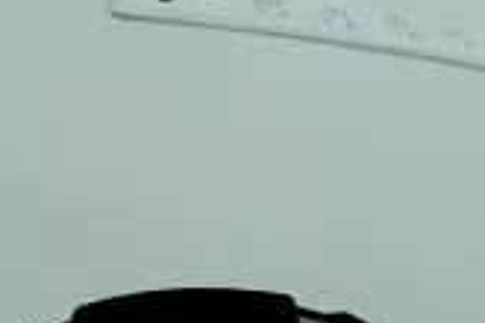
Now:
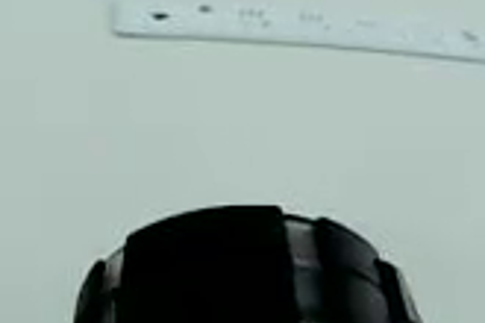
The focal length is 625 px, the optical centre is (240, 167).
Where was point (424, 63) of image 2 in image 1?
[452, 71]
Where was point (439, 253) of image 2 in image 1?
[457, 293]
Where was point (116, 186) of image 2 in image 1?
[98, 189]
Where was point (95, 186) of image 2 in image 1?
[75, 187]
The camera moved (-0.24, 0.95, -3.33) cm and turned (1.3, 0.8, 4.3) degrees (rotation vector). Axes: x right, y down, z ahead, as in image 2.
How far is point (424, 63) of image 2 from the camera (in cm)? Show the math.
In image 1: (452, 71)
Lens distortion: too large to triangulate
Estimated depth ≈ 39.8 cm
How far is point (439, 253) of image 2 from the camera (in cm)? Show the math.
In image 1: (457, 293)
Lens distortion: too large to triangulate
Estimated depth ≈ 25.8 cm
